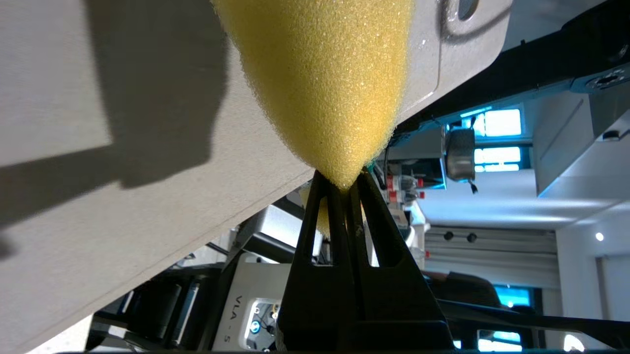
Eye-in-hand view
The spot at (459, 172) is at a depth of 57.3 inches.
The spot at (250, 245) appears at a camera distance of 20.1 inches.
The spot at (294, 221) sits 22.1 inches from the camera.
